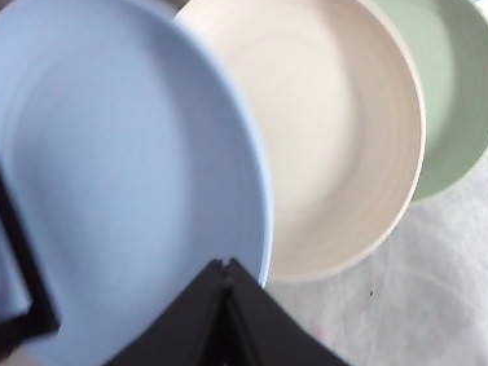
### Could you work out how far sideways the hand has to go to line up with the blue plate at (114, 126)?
left: 5.8 cm

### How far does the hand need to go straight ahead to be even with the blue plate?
18.7 cm

